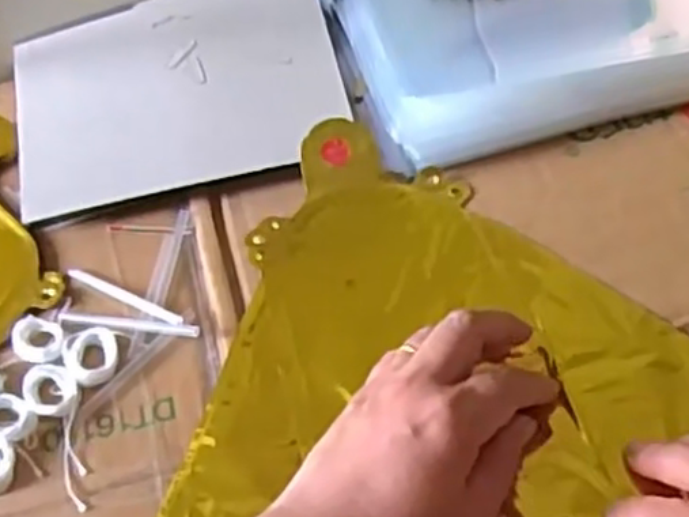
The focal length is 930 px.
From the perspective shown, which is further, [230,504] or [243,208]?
[243,208]

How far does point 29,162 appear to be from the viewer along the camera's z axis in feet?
1.816

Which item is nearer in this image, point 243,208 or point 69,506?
point 69,506

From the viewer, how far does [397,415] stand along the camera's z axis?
14.59 inches

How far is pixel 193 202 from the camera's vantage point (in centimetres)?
53.7

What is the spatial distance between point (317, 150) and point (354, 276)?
86 mm

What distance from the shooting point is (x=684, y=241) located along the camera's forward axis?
0.477 metres

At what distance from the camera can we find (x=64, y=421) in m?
0.448

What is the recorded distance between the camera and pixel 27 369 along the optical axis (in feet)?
1.524

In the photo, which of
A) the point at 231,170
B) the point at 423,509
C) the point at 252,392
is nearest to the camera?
the point at 423,509

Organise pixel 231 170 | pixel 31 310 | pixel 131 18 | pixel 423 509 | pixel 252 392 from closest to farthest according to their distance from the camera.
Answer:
pixel 423 509 < pixel 252 392 < pixel 31 310 < pixel 231 170 < pixel 131 18

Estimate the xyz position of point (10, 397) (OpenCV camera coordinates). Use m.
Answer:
(-0.162, 0.068, 0.453)

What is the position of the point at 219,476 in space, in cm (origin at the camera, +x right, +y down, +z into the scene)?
(-5.6, 9.8, 42.0)

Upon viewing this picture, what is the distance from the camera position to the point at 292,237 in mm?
502

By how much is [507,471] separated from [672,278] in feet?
0.475

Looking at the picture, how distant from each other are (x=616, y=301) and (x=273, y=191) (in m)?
0.198

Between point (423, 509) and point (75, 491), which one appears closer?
point (423, 509)

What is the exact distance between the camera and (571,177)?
1.700ft

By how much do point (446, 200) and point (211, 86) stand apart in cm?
17.4

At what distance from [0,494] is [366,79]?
1.011ft

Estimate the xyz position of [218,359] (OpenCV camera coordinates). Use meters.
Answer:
(-0.063, 0.051, 0.464)

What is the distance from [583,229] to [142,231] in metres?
0.244

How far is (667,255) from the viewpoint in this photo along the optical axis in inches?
18.67
